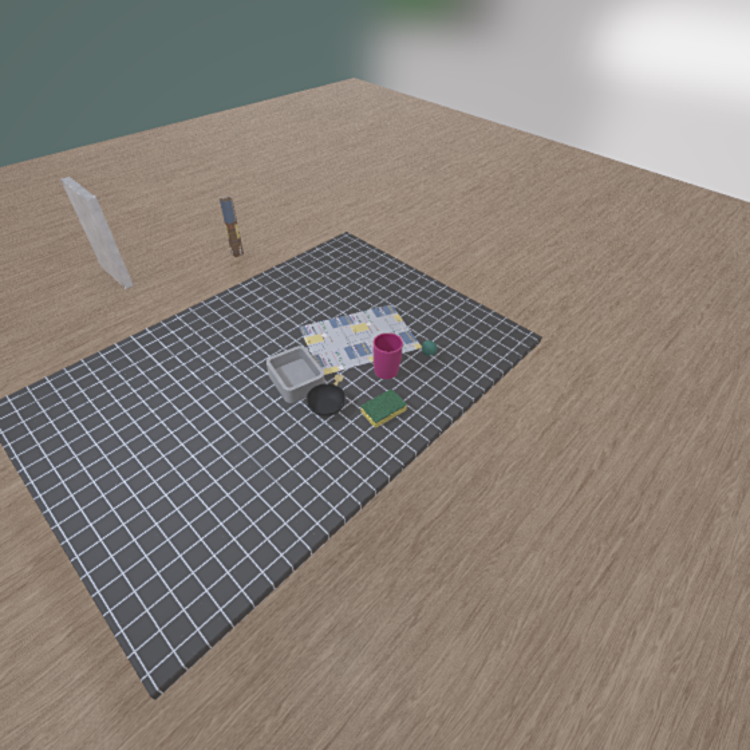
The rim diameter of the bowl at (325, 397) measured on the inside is 9.3 cm.
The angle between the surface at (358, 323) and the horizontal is 0 degrees.
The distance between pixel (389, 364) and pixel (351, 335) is 21.2 cm.
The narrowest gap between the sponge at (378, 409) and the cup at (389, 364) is 5.2 cm.
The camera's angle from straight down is 44 degrees.
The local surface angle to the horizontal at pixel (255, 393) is 0 degrees.
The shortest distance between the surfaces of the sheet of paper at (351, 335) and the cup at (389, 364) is 1.5 cm.
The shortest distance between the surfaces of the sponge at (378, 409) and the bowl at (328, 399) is 3.9 cm.
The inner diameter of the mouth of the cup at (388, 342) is 6.9 cm.
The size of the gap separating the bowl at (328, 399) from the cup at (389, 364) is 11.4 cm.
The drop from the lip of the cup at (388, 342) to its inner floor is 9.5 cm.
